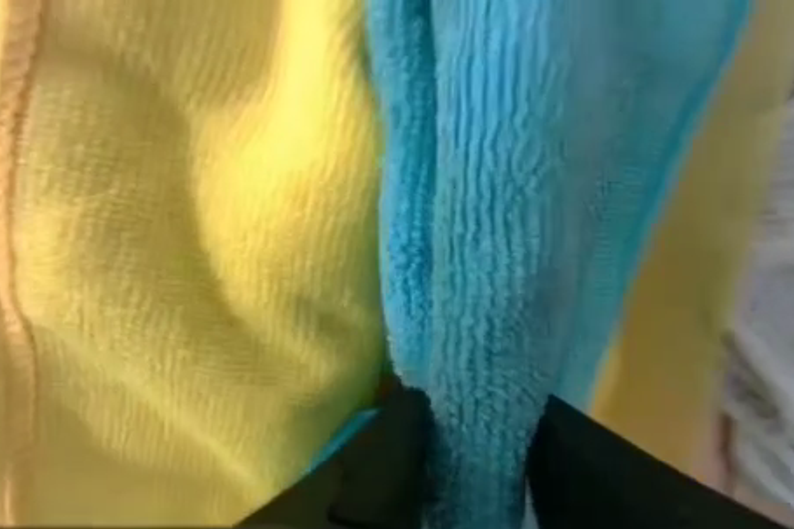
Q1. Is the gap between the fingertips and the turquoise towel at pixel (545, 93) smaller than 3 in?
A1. yep

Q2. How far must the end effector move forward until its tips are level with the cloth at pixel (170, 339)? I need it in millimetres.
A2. 6 mm more.

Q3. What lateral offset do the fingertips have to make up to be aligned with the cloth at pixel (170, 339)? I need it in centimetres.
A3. Probably 6.2 cm left.

